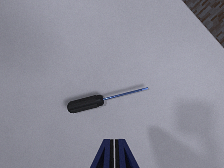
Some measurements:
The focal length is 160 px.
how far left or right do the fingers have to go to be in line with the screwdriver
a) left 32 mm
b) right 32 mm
a) left 32 mm
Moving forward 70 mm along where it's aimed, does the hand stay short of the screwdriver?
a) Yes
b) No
a) Yes
